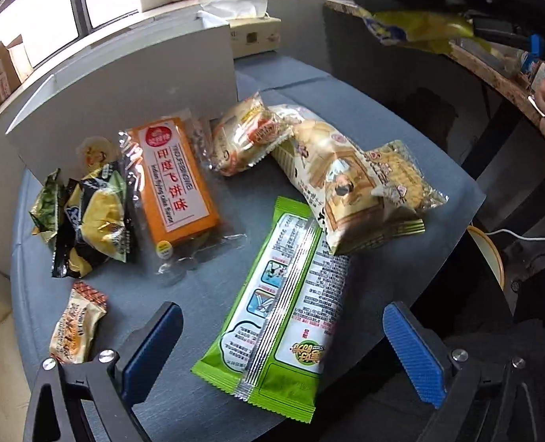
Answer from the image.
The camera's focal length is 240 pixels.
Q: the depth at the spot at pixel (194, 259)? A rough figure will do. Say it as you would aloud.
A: Eighteen centimetres
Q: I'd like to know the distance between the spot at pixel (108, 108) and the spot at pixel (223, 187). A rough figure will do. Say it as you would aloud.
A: Sixteen centimetres
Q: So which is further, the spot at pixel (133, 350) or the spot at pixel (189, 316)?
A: The spot at pixel (189, 316)
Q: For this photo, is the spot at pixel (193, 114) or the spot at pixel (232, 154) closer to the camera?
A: The spot at pixel (232, 154)
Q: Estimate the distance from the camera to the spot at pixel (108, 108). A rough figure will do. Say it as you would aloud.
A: Twenty centimetres
